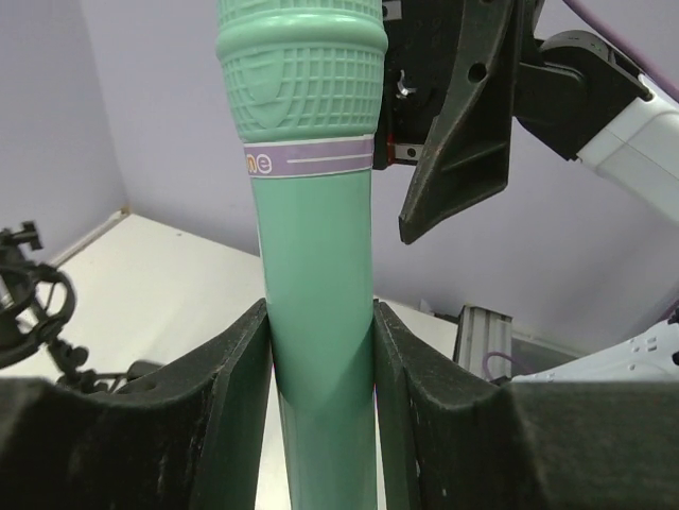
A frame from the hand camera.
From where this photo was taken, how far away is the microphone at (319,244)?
11.0 centimetres
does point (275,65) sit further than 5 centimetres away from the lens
yes
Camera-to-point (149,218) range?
90.8 centimetres
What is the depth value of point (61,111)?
68.5 centimetres
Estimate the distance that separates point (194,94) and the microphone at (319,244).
70.0 centimetres
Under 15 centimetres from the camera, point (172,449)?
yes
